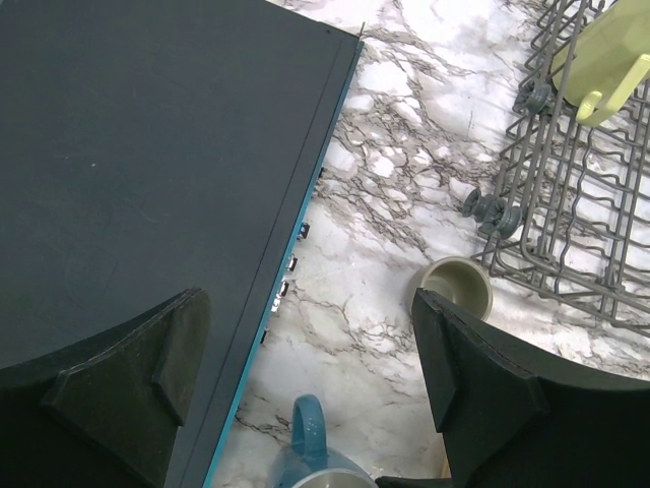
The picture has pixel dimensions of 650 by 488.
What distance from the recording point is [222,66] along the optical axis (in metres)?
0.347

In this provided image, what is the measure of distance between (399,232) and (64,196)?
290mm

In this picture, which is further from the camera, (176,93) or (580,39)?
(580,39)

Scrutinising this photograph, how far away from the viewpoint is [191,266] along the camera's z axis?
12.37 inches

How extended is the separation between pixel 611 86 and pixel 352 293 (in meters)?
0.326

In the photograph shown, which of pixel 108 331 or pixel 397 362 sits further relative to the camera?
pixel 397 362

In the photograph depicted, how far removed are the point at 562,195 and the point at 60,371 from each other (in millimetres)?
468

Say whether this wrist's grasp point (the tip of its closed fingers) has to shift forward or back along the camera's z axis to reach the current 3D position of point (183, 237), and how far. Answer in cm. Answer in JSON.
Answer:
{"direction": "forward", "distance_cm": 16.8}

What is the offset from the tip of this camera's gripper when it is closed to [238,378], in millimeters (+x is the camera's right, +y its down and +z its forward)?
(-63, 81, 157)

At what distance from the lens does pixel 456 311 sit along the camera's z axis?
0.117 m

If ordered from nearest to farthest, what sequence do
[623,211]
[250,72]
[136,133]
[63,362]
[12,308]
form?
[63,362] < [12,308] < [136,133] < [250,72] < [623,211]

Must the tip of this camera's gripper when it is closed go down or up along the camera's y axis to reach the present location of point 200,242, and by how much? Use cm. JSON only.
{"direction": "up", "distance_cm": 2.4}

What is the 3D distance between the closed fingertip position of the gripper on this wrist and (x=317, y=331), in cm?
22.2

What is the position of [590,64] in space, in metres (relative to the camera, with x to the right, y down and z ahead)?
(0.261, -0.183, 0.392)

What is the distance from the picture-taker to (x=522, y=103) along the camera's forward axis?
352mm

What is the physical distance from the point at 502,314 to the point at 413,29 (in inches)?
12.58

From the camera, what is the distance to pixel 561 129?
1.446 ft

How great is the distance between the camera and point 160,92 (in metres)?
0.334

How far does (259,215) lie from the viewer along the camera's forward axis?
0.330 meters

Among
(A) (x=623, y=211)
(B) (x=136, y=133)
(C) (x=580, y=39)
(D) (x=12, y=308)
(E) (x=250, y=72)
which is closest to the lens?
(D) (x=12, y=308)

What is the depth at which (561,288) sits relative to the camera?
411mm

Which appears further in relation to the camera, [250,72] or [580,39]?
[580,39]

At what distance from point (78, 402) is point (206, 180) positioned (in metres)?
0.275

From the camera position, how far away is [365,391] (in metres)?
0.362

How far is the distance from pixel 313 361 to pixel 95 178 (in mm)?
237

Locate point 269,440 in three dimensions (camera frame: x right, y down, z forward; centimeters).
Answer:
(-5.1, 16.6, 34.2)

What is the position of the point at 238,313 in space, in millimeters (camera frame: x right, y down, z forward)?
(-71, 51, 314)
